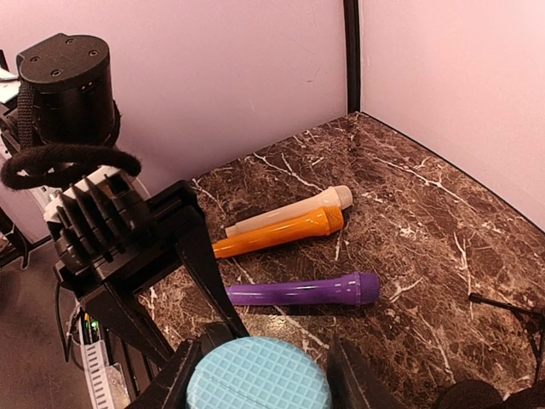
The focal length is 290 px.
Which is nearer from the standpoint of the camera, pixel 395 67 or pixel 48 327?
pixel 48 327

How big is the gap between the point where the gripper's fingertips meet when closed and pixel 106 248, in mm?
104

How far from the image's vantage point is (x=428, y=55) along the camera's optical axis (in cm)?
52.7

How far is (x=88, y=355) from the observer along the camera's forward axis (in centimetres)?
37.3

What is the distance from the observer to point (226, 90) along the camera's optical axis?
2.112 ft

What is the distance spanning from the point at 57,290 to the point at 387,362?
1.966ft

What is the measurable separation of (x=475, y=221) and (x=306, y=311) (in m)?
0.36

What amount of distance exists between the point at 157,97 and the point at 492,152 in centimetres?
73.1

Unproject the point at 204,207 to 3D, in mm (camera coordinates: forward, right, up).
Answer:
(596, -124, -5)

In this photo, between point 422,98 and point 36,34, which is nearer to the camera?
point 36,34

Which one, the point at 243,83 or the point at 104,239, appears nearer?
the point at 104,239

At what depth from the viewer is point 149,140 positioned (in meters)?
0.62

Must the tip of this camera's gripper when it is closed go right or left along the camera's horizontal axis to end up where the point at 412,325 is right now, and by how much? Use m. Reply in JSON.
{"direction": "right", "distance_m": 0.209}

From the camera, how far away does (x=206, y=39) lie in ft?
1.80

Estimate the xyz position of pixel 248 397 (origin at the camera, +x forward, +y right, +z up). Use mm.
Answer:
(58, -4, -45)

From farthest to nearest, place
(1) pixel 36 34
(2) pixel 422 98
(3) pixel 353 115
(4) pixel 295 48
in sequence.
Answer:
(3) pixel 353 115
(4) pixel 295 48
(2) pixel 422 98
(1) pixel 36 34

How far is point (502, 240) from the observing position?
411mm

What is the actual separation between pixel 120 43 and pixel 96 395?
624 mm

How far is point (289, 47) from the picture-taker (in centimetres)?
64.9

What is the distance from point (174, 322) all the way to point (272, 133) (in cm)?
54.7

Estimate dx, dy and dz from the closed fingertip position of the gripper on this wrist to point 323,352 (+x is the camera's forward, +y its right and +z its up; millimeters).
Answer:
(258, 78, -144)

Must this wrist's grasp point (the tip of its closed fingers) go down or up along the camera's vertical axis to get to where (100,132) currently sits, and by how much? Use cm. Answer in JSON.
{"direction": "up", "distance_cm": 9.7}

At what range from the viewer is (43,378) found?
33.8cm

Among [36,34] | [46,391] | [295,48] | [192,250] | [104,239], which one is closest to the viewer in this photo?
[104,239]

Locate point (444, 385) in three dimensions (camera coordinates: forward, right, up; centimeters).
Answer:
(27.9, 23.4, -23.4)

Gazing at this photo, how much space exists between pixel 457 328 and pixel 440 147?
45.2 cm

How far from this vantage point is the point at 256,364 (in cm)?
6.4
